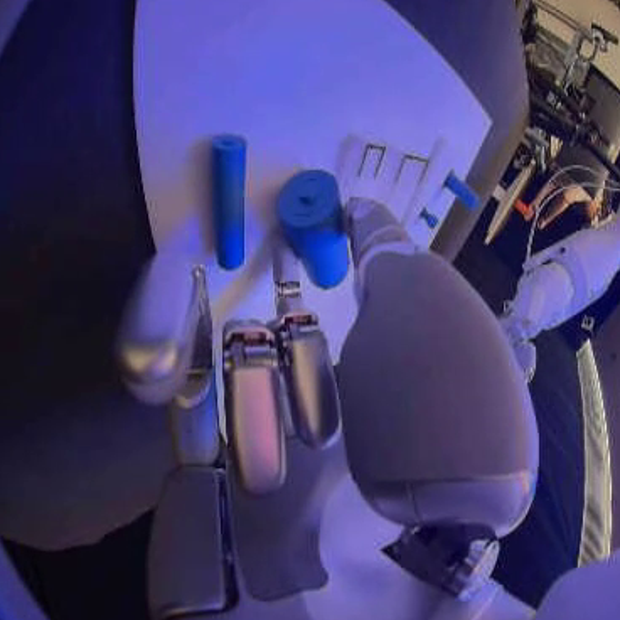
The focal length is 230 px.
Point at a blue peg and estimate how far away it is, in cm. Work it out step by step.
Pixel: (229, 196)
Endpoints: (228, 135), (228, 270)
Size in pixels = 270 − 135 = 135 px
Real size ≈ 5.1 cm
Depth = focal length × real size / size in pixels = 230 × 5.1 / 135 = 8.7 cm
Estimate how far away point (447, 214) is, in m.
0.358
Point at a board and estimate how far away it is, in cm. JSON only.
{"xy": [278, 48], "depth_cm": 6.9}
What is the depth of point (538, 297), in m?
0.308
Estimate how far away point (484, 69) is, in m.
0.171
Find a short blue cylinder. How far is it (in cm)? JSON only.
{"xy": [314, 223], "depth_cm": 11.1}
